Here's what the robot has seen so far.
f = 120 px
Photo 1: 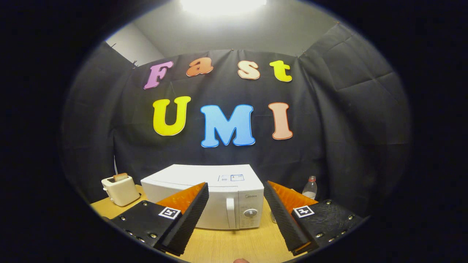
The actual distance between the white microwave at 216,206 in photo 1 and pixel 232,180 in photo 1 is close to 10.3 cm.
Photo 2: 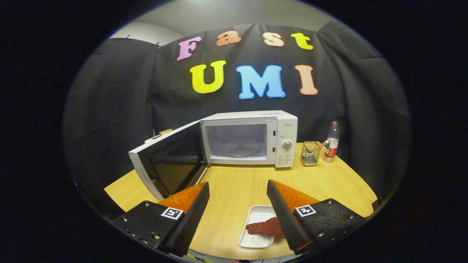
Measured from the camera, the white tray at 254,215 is 24.7 cm away.
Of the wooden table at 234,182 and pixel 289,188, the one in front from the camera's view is pixel 289,188.
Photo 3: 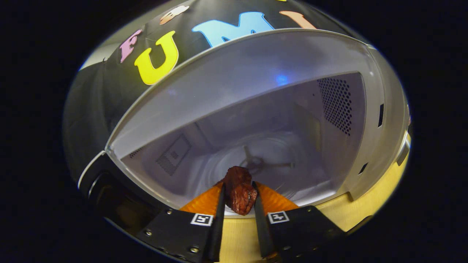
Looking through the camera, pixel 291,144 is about 23.2 cm away.
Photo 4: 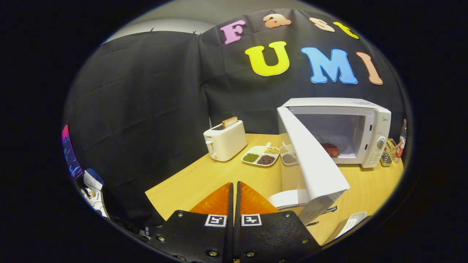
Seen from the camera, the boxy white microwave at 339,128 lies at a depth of 39.6 cm.
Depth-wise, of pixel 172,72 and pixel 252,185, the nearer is pixel 252,185.
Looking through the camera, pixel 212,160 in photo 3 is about 30.3 cm away.
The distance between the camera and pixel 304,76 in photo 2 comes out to 69.3 cm.
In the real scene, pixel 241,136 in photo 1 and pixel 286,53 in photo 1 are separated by 106.8 cm, point to point.
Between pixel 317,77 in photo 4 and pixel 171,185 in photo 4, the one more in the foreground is pixel 171,185 in photo 4.
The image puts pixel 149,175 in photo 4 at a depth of 60.5 cm.
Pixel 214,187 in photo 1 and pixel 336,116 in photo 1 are 79.5 cm apart.
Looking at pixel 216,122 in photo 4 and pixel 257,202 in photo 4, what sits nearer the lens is pixel 257,202 in photo 4.
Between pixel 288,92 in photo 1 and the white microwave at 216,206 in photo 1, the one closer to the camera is the white microwave at 216,206 in photo 1.
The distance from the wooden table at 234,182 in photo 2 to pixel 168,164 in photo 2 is 24.9 cm.
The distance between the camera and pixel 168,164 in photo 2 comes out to 26.0 cm.
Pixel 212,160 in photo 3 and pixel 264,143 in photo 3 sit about 14.1 cm from each other.
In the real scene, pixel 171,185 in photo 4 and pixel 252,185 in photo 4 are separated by 33.3 cm, point to point.
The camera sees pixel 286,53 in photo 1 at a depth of 85.2 cm.
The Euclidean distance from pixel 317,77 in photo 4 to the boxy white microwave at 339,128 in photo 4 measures 38.6 cm.
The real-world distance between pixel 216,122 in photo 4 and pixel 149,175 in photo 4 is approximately 73.9 cm.
